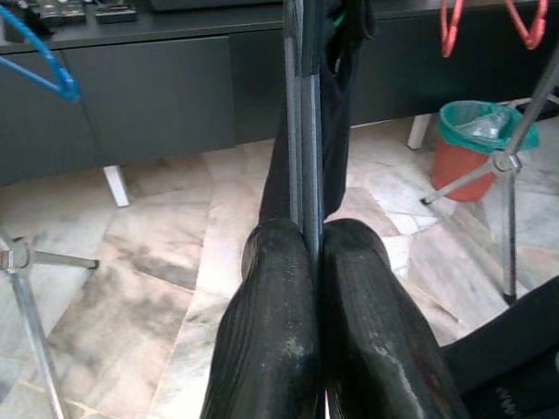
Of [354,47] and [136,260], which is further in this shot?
[136,260]

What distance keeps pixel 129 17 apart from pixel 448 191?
983 millimetres

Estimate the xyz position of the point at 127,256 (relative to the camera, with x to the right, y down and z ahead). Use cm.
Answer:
(-42.3, 13.1, 105.9)

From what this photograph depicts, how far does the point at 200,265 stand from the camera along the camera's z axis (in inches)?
40.85

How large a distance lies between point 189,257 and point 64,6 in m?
0.714

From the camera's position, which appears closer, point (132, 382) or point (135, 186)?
point (132, 382)

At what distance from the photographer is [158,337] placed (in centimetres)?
88.6

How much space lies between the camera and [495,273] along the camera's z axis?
101.7cm

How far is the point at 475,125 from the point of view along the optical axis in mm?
1185

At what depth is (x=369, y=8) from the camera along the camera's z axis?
51.6 centimetres

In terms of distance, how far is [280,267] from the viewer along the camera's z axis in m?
0.069

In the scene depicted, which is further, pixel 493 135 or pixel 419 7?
pixel 493 135

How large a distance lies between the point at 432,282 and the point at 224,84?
75.2 centimetres

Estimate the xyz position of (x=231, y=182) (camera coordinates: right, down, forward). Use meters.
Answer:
(-0.164, -0.094, 1.298)

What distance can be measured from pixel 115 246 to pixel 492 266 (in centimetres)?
106.4

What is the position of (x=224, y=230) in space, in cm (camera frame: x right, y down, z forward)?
(-16.5, 6.2, 113.1)

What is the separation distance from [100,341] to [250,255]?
94.5 cm

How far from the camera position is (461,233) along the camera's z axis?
1128mm

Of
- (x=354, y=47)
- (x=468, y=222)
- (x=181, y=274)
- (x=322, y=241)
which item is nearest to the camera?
(x=322, y=241)

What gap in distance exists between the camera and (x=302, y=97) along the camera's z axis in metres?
0.092

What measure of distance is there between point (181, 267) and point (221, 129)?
39.5 cm

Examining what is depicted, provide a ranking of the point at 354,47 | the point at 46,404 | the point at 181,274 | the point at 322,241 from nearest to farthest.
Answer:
the point at 322,241, the point at 354,47, the point at 46,404, the point at 181,274

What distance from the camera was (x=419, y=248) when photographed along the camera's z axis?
42.59 inches
